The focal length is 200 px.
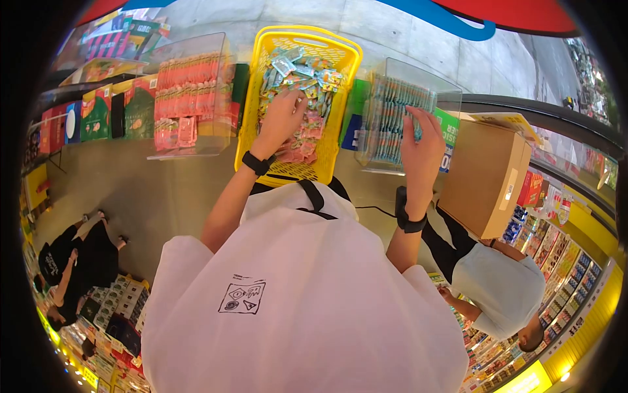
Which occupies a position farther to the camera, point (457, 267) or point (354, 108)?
point (457, 267)

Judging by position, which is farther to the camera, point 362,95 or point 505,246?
point 505,246

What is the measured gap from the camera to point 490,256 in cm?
88.2

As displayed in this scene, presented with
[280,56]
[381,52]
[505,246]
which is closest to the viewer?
[280,56]

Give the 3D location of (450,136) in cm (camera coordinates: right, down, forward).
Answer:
(46.2, -24.9, 60.9)

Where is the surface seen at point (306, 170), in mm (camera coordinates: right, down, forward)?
(-66, -122, 717)

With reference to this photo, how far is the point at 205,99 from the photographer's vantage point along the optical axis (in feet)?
1.28

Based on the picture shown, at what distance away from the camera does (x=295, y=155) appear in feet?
2.53

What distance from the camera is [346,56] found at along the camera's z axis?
1.710 feet

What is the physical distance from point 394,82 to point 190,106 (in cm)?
55.2

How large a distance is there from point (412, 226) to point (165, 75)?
27.98 inches

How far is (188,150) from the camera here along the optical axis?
1.531 feet

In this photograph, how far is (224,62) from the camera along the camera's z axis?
36.1cm

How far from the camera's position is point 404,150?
1.061 ft

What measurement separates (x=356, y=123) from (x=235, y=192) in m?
0.38

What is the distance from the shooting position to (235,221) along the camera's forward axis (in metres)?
0.38

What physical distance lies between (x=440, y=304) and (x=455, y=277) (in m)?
1.01

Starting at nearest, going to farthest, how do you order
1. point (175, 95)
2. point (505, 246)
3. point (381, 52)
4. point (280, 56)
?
point (175, 95) → point (280, 56) → point (505, 246) → point (381, 52)

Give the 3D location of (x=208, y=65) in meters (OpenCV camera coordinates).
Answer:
(-0.292, -0.347, 0.348)

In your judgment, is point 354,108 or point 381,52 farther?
point 381,52

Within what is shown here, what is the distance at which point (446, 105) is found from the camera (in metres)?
0.73

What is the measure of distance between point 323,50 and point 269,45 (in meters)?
0.17

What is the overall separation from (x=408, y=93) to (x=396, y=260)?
44.8 centimetres
